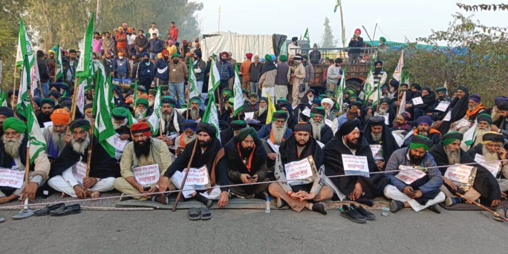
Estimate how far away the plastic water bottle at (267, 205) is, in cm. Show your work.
Opposite edges: (268, 197), (267, 213)
True size across the line of sight: about 20.2 cm
Apparent size = sqrt((268 - 267)^2 + (213 - 197)^2) = 16 px
Focal length: about 420 px
Depth = focal length * true size / apparent size = 420 * 20.2 / 16 = 530.2 cm
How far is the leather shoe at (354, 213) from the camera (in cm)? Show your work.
Opposite edges: (341, 208), (366, 220)
True size across the line of sight: about 35.0 cm
Apparent size = sqrt((366 - 341)^2 + (220 - 208)^2) = 28 px
Depth = focal length * true size / apparent size = 420 * 35.0 / 28 = 525.0 cm
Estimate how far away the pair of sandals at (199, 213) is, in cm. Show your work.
Opposite edges: (187, 214), (211, 213)
True size across the line of sight: about 28.8 cm
Apparent size = sqrt((211 - 187)^2 + (214 - 213)^2) = 24 px
Depth = focal length * true size / apparent size = 420 * 28.8 / 24 = 504.0 cm
